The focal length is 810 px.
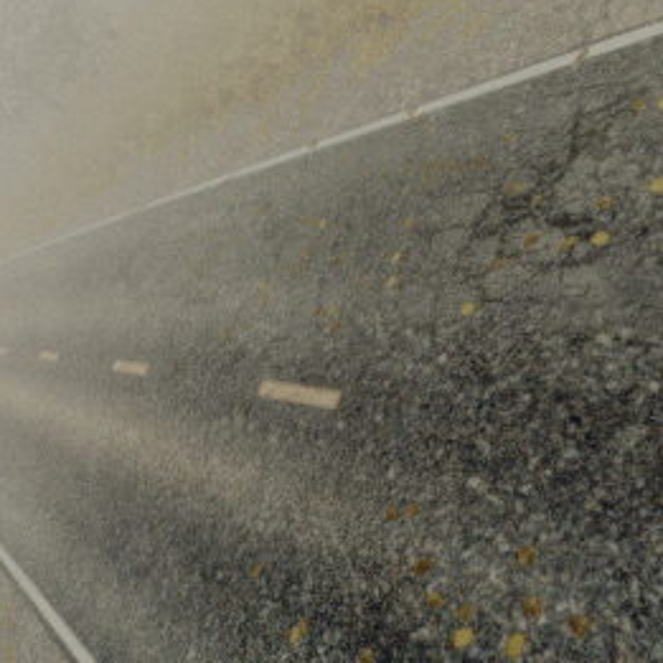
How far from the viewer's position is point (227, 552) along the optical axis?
26.0 ft

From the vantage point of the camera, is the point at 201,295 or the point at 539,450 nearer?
the point at 539,450

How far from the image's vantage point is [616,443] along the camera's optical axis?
525cm

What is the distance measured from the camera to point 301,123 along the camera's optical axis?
12626 mm

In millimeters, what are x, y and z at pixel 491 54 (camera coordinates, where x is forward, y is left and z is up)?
(9227, -1676, 3018)

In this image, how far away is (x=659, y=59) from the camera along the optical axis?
687cm

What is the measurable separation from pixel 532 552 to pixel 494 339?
182 cm

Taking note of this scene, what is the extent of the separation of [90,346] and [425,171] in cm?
829

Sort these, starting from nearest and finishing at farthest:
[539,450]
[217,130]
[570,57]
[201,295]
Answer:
[539,450] → [570,57] → [201,295] → [217,130]

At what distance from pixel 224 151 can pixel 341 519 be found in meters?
9.66

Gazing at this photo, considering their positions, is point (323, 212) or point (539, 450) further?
point (323, 212)

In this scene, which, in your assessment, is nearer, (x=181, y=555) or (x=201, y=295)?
(x=181, y=555)

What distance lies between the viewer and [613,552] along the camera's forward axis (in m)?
4.91

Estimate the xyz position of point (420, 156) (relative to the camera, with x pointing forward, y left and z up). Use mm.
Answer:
(8922, -890, 1871)

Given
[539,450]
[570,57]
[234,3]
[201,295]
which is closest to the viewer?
[539,450]

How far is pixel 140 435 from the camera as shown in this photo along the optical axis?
10.8m

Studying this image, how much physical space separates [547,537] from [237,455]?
4.08m

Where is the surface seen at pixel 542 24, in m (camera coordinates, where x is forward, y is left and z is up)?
(8.78, -2.10, 3.16)

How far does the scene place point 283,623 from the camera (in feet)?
22.3

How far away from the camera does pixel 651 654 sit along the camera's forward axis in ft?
14.7

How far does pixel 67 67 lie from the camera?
28.1 metres

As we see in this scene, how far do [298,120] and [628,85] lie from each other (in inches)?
261

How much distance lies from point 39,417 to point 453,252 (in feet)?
33.8
